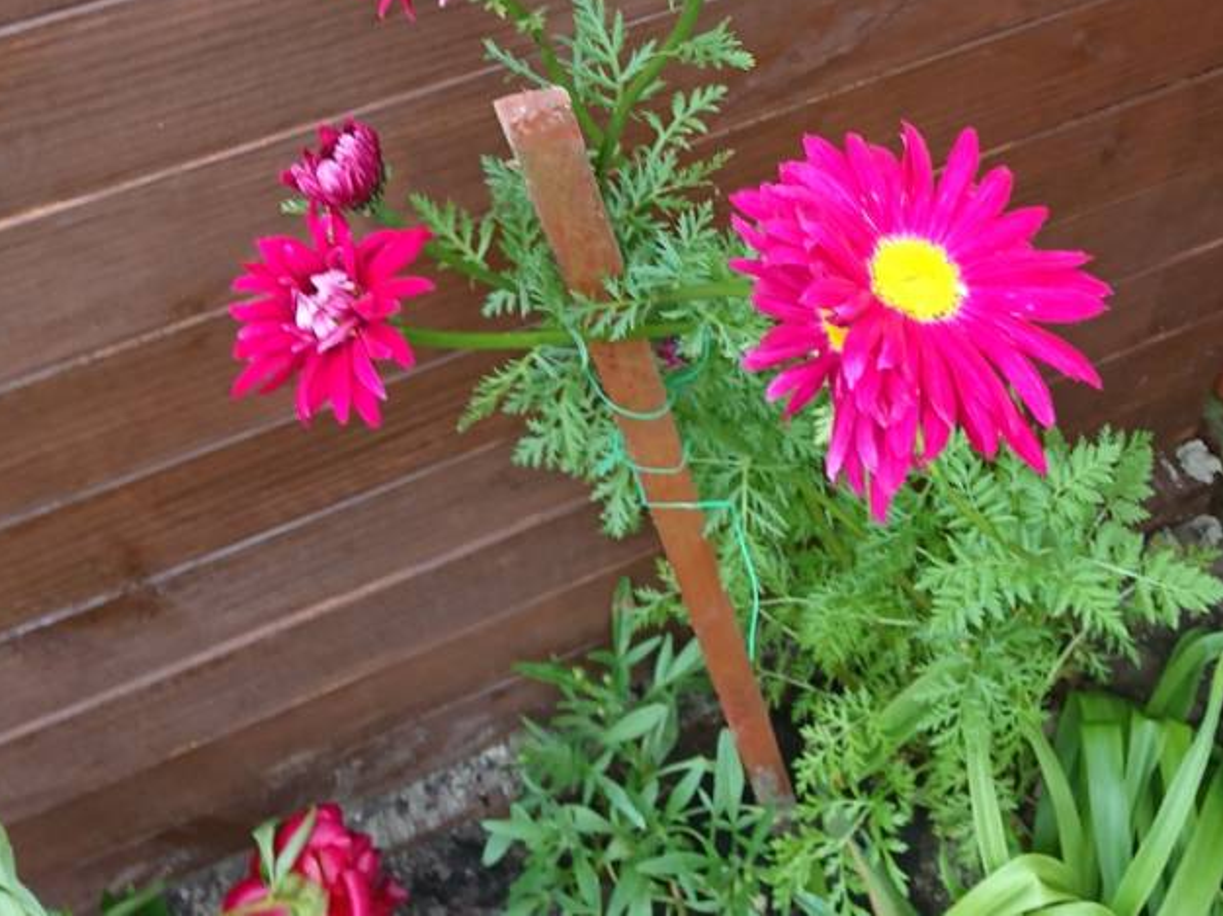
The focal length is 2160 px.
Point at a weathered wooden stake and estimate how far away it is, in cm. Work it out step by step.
Pixel: (641, 393)
Opposite edges: (530, 94), (776, 797)
Size in the image = √((776 - 530)² + (797 - 94)²) = 745 px
True size ≈ 26.0 cm
Depth = focal length · true size / size in the image = 2160 · 26.0 / 745 = 75.4 cm
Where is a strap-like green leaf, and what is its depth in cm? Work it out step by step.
Pixel: (985, 799)
Opposite edges: (973, 719), (995, 870)
Size in the image = √((995 - 973)² + (870 - 719)²) = 153 px
True size ≈ 6.5 cm
Depth = focal length · true size / size in the image = 2160 · 6.5 / 153 = 91.8 cm
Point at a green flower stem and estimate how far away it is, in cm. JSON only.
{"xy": [684, 18], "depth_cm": 66.7}
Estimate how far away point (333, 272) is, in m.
0.637
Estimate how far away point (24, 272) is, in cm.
76.6
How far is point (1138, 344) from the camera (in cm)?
113.7
